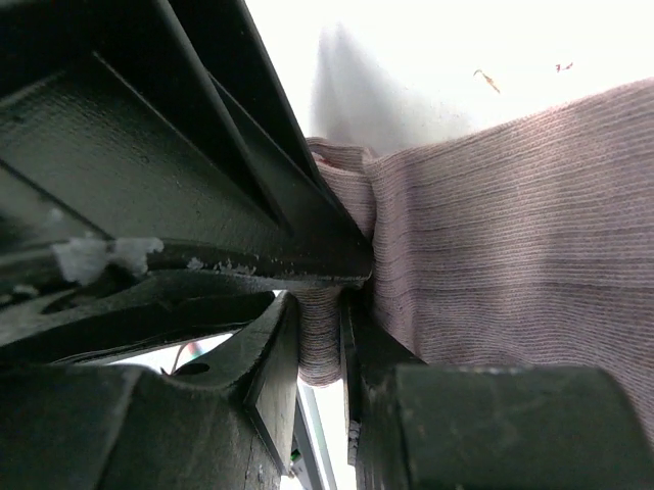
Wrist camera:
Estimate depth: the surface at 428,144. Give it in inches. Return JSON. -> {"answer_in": 3.8}
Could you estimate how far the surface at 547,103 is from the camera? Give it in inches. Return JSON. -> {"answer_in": 2.8}
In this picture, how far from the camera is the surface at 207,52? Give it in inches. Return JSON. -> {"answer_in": 3.2}
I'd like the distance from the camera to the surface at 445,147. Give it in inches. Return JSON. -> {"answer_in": 3.7}
